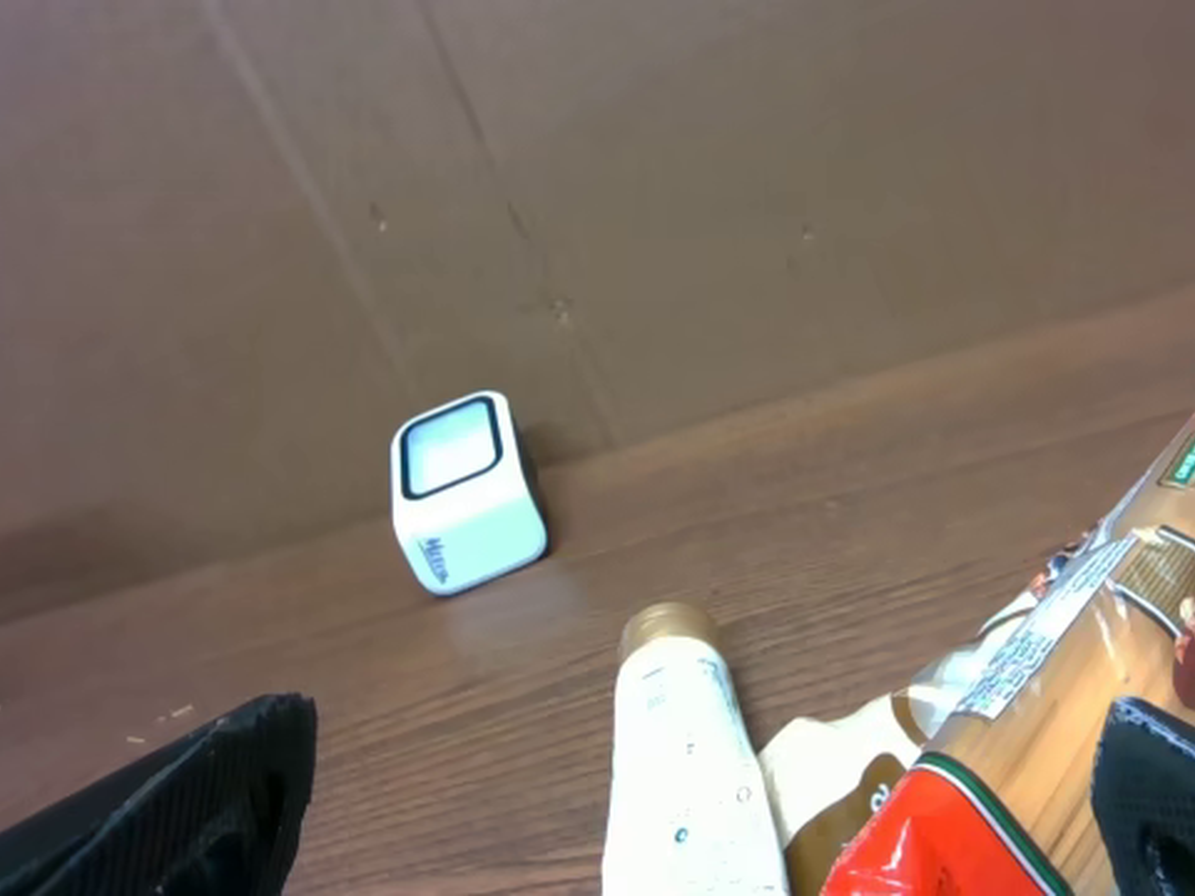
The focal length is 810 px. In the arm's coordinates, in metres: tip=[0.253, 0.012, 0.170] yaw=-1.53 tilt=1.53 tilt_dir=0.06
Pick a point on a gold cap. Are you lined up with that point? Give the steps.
Gold cap: pixel (668, 628)
Going straight down, the gripper lands: below the image
Offset right in the image ≈ -0.066 m
Offset up in the image ≈ 0.206 m
Image right, in the arm's axes = (cos(yaw), sin(yaw)) = (cos(-1.53), sin(-1.53)) = (0.041, -0.999)
Image up, in the arm's axes = (-sin(yaw), cos(yaw)) = (0.999, 0.041)
Move = offset right * image right + offset up * image up = -0.066 * (0.041, -0.999) + 0.206 * (0.999, 0.041) = (0.203, 0.074) m
Goal = tip + move = (0.253, 0.012) + (0.203, 0.074) = (0.456, 0.086) m
Length of the move = sqrt(0.203^2 + 0.074^2) = 0.216 m
Lined up (within 0.02 m)? 0.216 >= 0.02, so no
